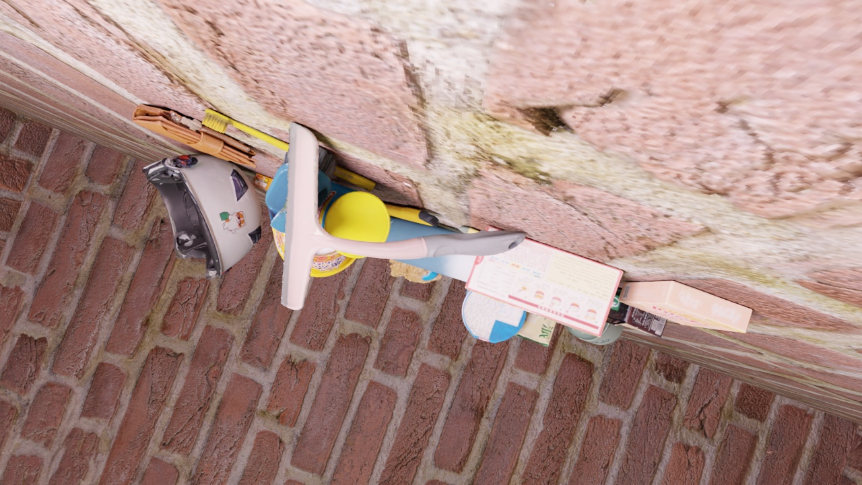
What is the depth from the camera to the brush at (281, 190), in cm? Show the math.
Opposite edges: (324, 148), (277, 230)
True size across the view ~ 9.7 cm
Apparent size = sqrt((324 - 277)**2 + (230 - 148)**2) = 95 px
Focal length ~ 620 px
Distance = focal length * true size / apparent size = 620 * 9.7 / 95 = 63.3 cm
